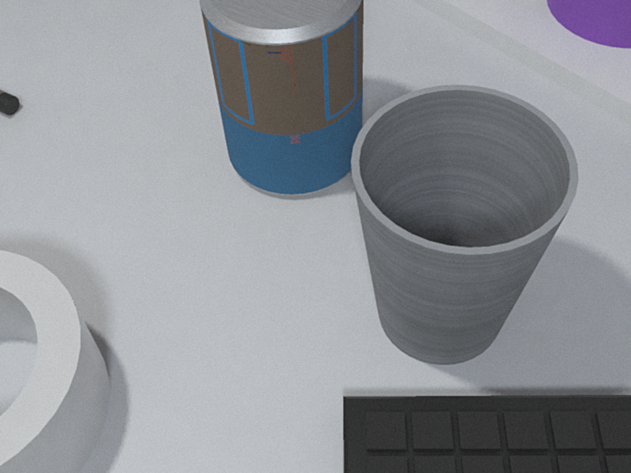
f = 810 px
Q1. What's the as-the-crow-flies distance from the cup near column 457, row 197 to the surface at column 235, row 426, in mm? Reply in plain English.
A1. The distance is about 142 mm.

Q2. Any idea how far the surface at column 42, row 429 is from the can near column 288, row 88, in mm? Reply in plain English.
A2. Straight line: 176 mm.

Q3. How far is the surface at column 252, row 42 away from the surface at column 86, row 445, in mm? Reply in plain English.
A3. Looks like 185 mm.

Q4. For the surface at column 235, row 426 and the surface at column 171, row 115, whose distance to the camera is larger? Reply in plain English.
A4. The surface at column 171, row 115, it's more distant.

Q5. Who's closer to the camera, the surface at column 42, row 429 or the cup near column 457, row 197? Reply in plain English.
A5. The surface at column 42, row 429 is closer to the camera.

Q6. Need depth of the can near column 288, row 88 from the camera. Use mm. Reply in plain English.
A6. Depth: 365 mm.

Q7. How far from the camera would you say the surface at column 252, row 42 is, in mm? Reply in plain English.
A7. Somewhere near 346 mm.

